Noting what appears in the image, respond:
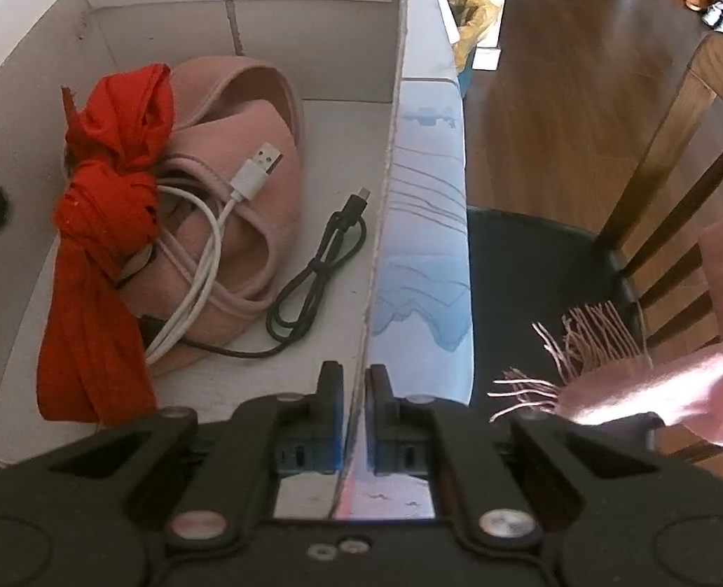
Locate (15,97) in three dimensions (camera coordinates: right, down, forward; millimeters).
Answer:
(-190, -104, 225)

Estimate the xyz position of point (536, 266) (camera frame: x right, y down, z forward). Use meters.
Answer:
(0.220, -0.032, 0.634)

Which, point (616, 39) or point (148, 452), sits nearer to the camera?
point (148, 452)

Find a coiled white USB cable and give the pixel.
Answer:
[227,209]

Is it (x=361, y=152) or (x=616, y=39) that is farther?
(x=616, y=39)

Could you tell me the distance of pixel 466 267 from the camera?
0.28m

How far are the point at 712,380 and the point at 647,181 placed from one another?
276mm

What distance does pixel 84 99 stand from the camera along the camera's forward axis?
286mm

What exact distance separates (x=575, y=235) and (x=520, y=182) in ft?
2.03

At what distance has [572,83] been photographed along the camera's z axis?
4.666 ft

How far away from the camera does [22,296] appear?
0.24 m

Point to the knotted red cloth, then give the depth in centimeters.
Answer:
(104, 223), 20.8 centimeters

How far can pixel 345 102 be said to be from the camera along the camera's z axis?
0.33m

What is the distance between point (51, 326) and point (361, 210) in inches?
6.42

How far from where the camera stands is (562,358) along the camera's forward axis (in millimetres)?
565

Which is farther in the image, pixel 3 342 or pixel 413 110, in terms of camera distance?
pixel 413 110

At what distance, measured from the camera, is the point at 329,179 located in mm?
299

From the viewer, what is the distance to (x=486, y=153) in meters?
1.28

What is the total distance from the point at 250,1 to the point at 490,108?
4.041 ft
